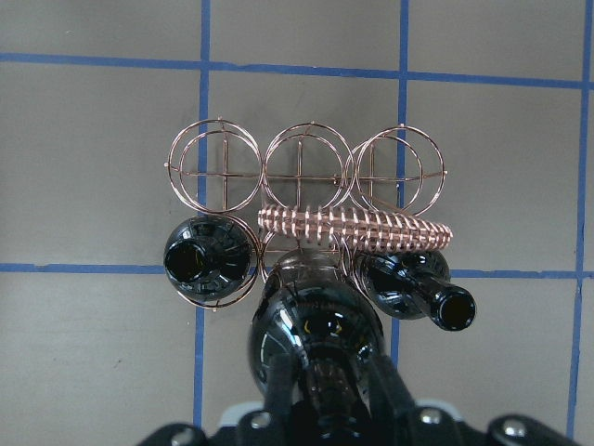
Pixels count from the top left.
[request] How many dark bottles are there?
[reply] There are three dark bottles.
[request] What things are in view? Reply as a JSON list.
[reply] ["copper wire bottle rack", "wrapped handle", "dark bottles", "gripper", "tiled surface with blue lines"]
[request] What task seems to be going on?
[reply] Moving a bottle into or out of a wire rack
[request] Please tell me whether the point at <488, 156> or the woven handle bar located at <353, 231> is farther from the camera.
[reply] the point at <488, 156>
